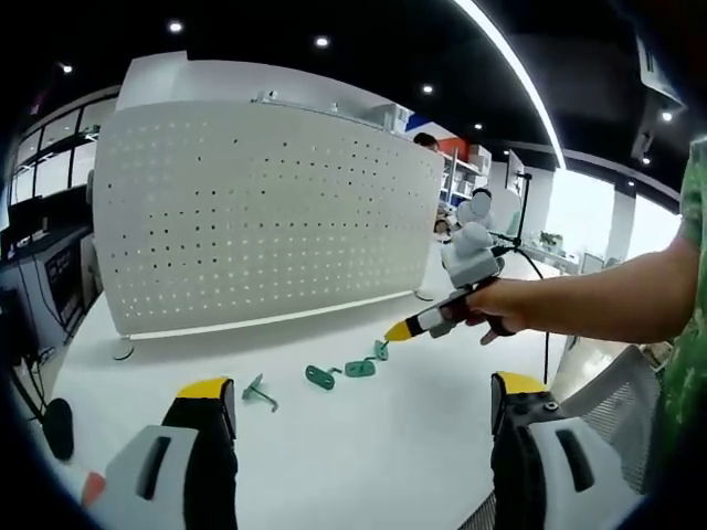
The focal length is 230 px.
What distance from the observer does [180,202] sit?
0.816 feet

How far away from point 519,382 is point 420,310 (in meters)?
0.450

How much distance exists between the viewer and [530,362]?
13.74 inches

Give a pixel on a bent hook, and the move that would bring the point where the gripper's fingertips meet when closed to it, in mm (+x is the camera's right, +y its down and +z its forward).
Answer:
(260, 392), offset (-121, 101, 119)

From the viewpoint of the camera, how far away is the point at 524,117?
8.663 feet

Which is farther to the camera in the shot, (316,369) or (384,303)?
(384,303)

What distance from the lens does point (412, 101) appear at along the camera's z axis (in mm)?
3066

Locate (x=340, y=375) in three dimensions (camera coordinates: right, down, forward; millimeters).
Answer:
(-27, 149, 306)

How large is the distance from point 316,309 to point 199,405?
0.391 meters

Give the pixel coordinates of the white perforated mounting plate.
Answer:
[265, 210]

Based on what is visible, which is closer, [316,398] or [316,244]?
[316,398]

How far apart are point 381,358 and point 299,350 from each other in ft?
0.425

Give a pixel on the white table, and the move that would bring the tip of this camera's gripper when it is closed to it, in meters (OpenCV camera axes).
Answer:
(365, 464), offset (0.008, 0.148, 0.054)

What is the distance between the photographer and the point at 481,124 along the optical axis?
3530 millimetres

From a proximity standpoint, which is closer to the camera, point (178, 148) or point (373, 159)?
point (178, 148)

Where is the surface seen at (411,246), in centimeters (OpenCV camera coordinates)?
(12.5, -5.8, 55.5)

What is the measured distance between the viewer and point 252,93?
1864mm

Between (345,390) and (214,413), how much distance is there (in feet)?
0.801

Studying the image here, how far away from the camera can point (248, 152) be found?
0.925ft

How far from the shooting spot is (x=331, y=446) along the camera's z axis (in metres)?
0.196
